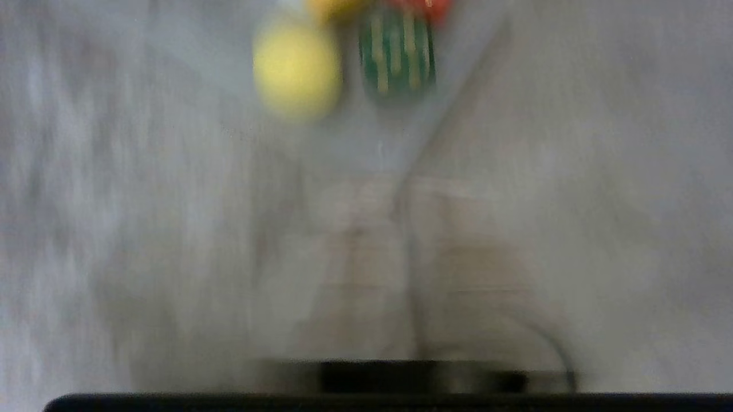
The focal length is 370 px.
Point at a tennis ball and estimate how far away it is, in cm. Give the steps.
Position in the image: (296, 58)
Edges: (253, 70), (341, 70)
Apparent span = 341 - 253 = 88 px
Physical span ≈ 6.1 cm
Distance = focal length × physical span / apparent span = 370 × 6.1 / 88 = 25.6 cm
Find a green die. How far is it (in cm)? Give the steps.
Position in the image: (395, 35)
Edges: (360, 55), (433, 48)
Apparent span = √((433 - 360)² + (55 - 48)²) = 73 px
Physical span ≈ 4.7 cm
Distance = focal length × physical span / apparent span = 370 × 4.7 / 73 = 23.8 cm
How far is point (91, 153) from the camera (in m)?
0.368
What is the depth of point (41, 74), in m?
0.347
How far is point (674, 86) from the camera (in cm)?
26.2
